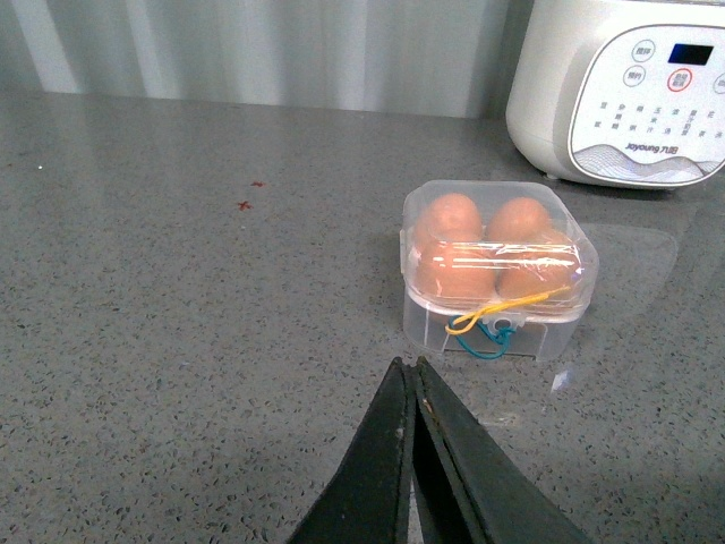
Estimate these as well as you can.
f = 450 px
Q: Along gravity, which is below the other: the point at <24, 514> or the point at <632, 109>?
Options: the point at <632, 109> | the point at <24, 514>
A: the point at <24, 514>
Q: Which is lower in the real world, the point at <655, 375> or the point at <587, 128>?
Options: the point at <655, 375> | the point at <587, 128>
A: the point at <655, 375>
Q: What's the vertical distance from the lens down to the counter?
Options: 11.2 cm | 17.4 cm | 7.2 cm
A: 17.4 cm
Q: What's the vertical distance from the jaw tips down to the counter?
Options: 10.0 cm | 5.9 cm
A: 10.0 cm
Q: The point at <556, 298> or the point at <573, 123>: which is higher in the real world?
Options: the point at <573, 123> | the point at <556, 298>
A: the point at <573, 123>
